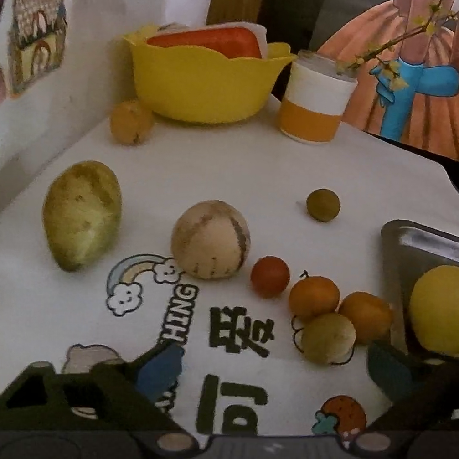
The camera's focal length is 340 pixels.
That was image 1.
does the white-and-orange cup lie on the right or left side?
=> right
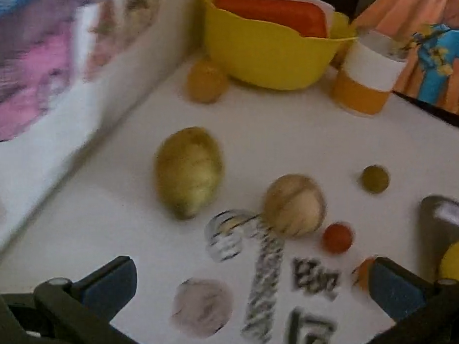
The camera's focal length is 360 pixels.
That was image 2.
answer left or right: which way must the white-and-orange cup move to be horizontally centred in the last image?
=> left
